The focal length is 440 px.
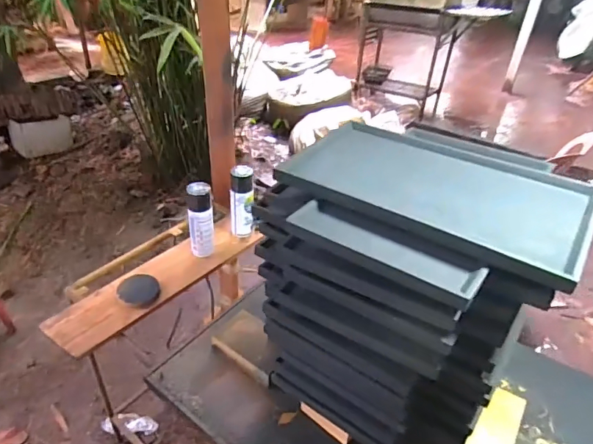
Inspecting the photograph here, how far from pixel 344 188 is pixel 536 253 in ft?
0.815

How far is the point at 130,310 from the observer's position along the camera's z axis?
1059 mm

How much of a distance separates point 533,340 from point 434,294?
203.8 cm

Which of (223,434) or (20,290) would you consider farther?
(20,290)

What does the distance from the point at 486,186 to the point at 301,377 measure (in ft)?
1.432

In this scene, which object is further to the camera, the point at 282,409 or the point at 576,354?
the point at 576,354

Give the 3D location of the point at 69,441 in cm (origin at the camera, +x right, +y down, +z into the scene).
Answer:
(-86.4, 83.7, 157.4)

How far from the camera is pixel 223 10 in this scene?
1068 millimetres

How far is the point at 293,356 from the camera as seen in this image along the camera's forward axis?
754mm

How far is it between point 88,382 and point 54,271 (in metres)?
0.879

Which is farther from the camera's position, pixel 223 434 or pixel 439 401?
pixel 223 434

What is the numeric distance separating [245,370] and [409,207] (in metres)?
0.531

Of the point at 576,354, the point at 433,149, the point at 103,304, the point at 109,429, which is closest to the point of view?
the point at 433,149

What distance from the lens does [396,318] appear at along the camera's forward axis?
58.2cm

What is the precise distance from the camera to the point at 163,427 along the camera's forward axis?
1626mm

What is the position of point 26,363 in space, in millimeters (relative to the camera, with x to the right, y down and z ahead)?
(-1215, 639, 1854)

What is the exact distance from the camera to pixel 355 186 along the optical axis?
0.657m

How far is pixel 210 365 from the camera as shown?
36.66 inches

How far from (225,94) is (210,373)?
0.730m

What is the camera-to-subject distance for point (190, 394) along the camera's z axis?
2.846 ft

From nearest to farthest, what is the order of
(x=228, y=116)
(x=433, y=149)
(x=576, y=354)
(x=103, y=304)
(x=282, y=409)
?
(x=433, y=149) < (x=282, y=409) < (x=103, y=304) < (x=228, y=116) < (x=576, y=354)

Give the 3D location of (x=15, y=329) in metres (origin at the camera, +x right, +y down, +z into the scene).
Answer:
(-1.450, 0.557, 2.120)

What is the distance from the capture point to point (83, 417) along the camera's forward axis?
65.11 inches
